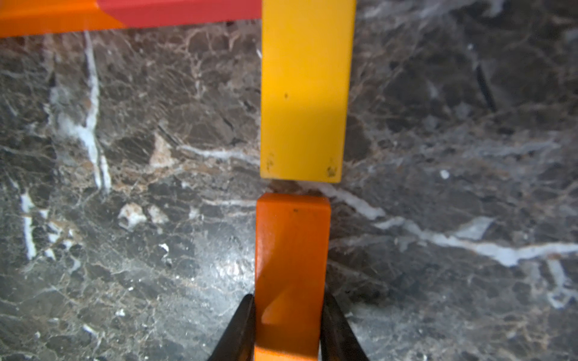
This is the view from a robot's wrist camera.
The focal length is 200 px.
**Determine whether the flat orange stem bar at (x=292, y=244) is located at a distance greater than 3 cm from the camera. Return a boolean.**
True

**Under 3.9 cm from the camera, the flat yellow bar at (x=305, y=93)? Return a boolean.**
False

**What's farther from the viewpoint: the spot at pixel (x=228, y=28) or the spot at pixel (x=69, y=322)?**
The spot at pixel (x=69, y=322)

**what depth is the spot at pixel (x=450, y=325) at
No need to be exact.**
9 cm

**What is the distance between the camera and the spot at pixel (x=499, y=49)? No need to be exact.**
7 cm

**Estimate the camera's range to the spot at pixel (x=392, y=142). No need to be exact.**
8 cm

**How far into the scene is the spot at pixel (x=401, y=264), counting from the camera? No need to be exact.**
9 cm

